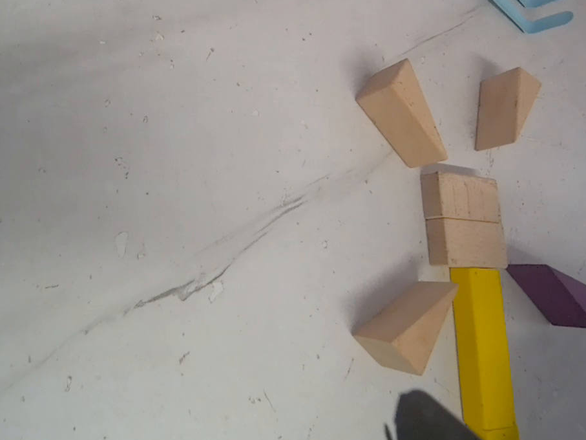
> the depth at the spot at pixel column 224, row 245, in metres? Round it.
0.24 m
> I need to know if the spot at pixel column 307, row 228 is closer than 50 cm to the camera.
yes
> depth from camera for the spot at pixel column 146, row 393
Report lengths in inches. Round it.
8 in
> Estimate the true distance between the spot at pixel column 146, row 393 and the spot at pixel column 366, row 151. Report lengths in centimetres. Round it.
20 cm
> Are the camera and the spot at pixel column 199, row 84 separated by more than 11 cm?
yes
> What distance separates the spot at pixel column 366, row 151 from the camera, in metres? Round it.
0.31 m
